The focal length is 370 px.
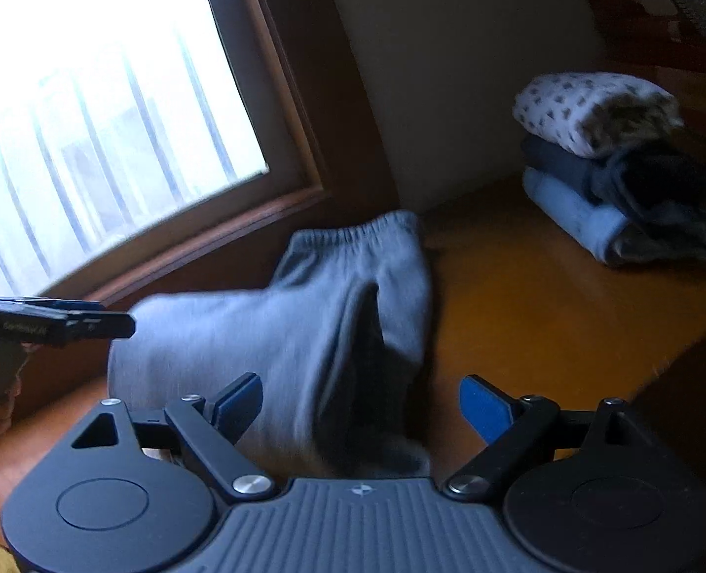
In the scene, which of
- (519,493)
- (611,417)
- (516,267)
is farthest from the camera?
(516,267)

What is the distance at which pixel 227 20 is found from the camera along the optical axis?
413 millimetres

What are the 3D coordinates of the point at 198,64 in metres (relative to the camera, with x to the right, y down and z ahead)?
(-0.239, -0.339, 0.447)

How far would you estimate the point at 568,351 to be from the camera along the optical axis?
0.21 metres

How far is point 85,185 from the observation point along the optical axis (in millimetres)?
433

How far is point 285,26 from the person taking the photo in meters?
0.39

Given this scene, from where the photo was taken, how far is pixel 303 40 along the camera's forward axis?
0.40 metres

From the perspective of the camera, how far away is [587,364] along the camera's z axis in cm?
19.6

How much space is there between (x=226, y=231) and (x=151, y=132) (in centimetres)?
22.8

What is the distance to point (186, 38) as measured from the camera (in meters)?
0.42

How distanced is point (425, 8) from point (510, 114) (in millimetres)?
251

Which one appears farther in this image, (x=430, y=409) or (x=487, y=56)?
(x=487, y=56)

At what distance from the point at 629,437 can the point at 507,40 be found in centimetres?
73.9

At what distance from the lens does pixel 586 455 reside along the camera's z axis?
0.06 m

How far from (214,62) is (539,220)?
1.682 feet

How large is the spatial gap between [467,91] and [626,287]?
0.44 meters

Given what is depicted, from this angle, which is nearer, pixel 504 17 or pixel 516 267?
pixel 516 267

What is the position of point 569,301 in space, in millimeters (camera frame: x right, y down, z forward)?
(173, 10, 256)

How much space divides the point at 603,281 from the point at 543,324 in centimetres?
8.0

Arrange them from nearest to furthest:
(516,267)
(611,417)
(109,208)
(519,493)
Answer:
(519,493) < (611,417) < (516,267) < (109,208)

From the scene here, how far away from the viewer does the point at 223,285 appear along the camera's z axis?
0.41 metres

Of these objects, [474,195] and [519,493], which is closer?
[519,493]

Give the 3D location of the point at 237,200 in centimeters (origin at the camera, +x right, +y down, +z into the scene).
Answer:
(-16.5, -12.3, 49.3)
